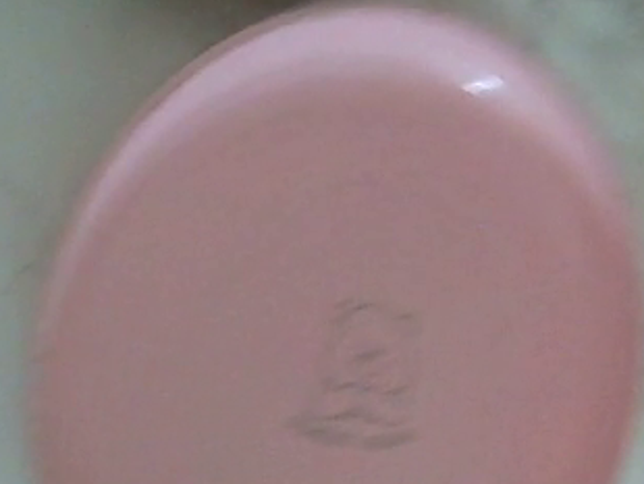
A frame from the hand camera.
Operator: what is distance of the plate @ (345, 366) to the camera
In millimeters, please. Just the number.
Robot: 244
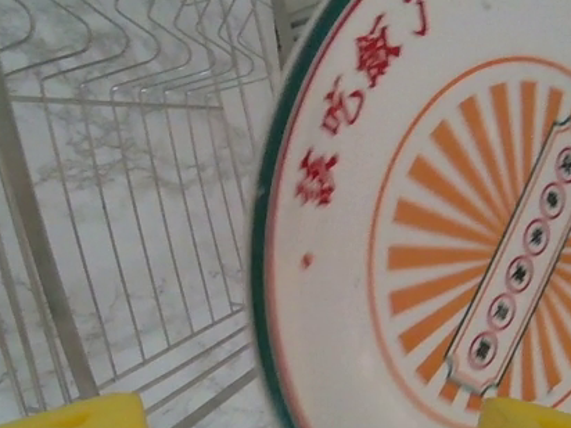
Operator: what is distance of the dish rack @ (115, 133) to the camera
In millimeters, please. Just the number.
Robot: 452
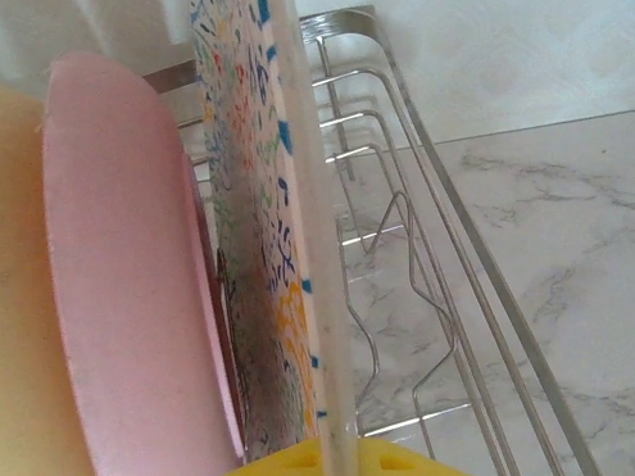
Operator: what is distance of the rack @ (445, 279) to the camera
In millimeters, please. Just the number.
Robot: 302
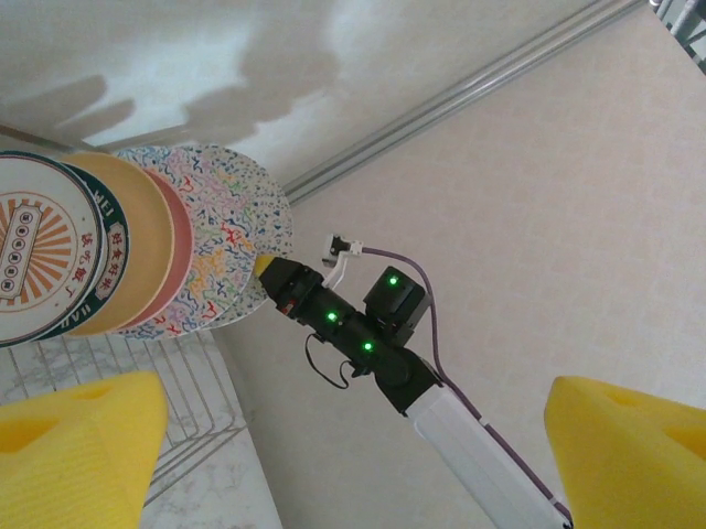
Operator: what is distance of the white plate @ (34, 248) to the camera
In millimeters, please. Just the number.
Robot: 393
